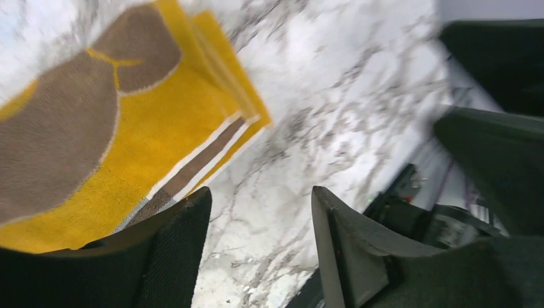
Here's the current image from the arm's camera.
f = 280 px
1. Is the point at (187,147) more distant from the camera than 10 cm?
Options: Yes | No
Yes
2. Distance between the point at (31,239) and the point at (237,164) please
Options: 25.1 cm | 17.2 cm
17.2 cm
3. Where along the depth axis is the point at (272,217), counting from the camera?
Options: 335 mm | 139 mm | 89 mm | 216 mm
335 mm
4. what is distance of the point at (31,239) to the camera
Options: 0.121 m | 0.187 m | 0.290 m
0.187 m
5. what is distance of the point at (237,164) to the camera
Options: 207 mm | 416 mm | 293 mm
293 mm
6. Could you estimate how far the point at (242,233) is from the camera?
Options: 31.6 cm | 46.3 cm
31.6 cm
